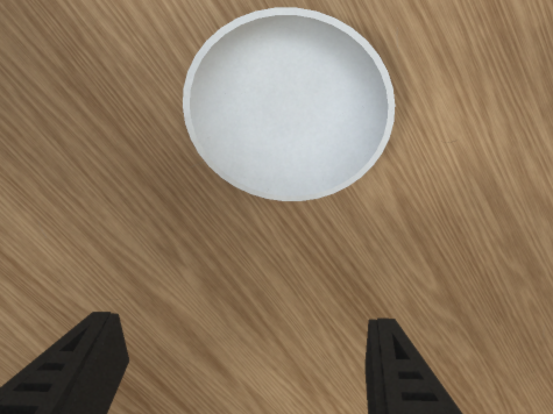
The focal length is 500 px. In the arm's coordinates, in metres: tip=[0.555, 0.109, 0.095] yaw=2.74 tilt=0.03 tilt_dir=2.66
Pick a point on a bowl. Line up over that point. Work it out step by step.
Bowl: at (289, 104)
Spot straight below the gripper: (283, 99)
Gap right in the image: about 0.002 m
Gap up in the image: about -0.002 m
Image right, in the arm's axes = (cos(yaw), sin(yaw)) = (cos(2.74), sin(2.74)) = (-0.920, 0.391)
Image up, in the arm's axes = (-sin(yaw), cos(yaw)) = (-0.391, -0.920)
Move = gap right * image right + gap up * image up = 0.002 * (-0.920, 0.391) + (-0.002) * (-0.391, -0.920) = (-0.001, 0.003) m
New position = tip + move = (0.555, 0.109) + (-0.001, 0.003) = (0.554, 0.112) m
Length of the move = sqrt((-0.001)^2 + 0.003^2) = 0.003 m
Already lined up (within 0.02 m)? 0.003 < 0.02, so yes
